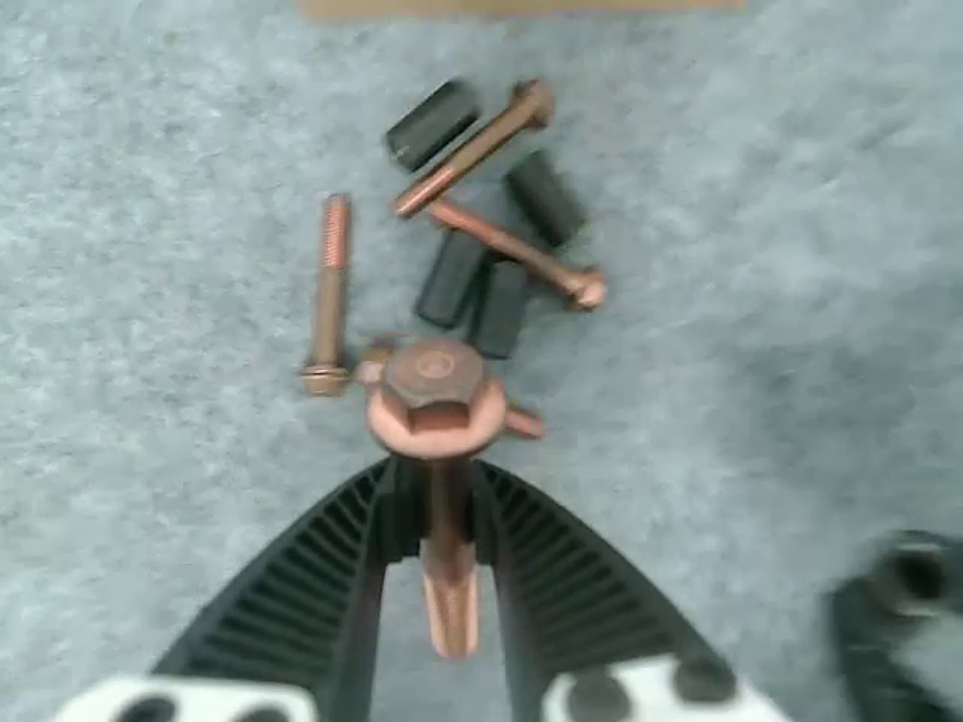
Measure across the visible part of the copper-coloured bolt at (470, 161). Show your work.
Actual span ≈ 6.8 cm
Endpoints: (420, 209), (549, 87)
Span in pixels = √((549 - 420)² + (209 - 87)²) = 178 px
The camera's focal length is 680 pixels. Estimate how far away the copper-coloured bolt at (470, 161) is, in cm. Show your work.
Depth = focal length · actual span / span in pixels = 680 · 6.8 / 178 = 26.0 cm
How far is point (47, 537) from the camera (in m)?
0.24
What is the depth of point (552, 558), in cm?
9.4
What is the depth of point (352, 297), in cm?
26.0
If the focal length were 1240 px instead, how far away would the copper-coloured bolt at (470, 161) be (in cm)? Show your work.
Depth = focal length · actual span / span in pixels = 1240 · 6.8 / 178 = 47.4 cm
